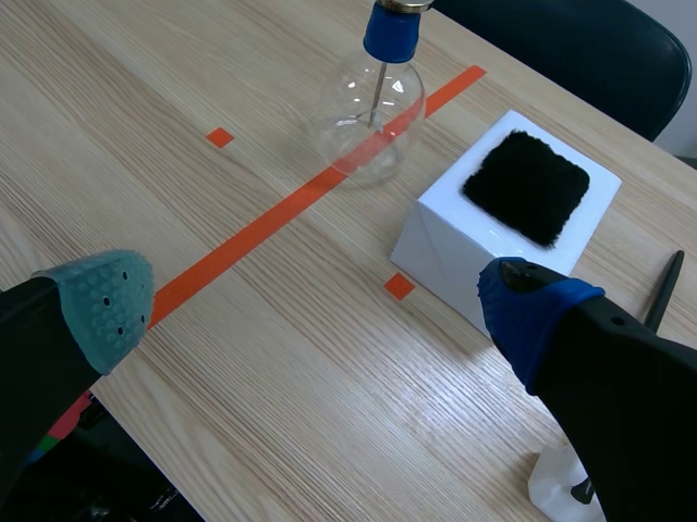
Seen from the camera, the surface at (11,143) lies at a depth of 35.1cm.
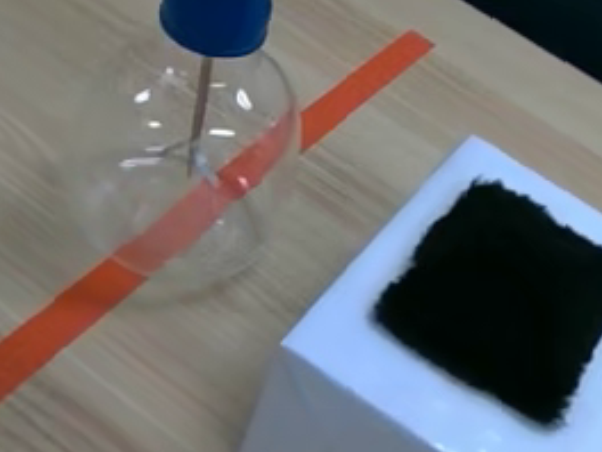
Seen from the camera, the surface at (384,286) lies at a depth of 31.8cm.
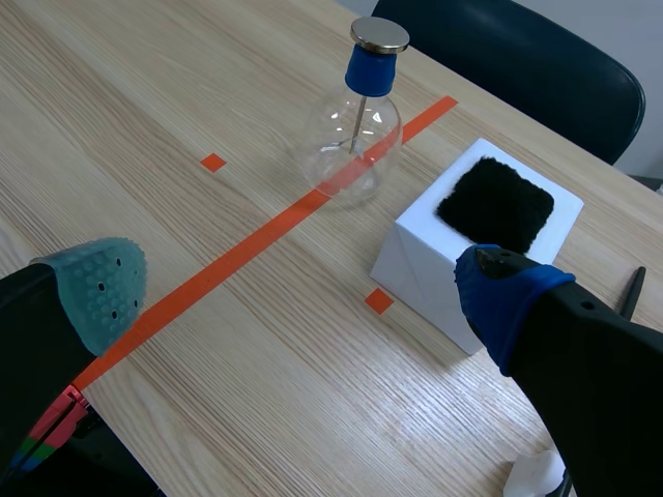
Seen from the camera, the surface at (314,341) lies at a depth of 32.1cm.
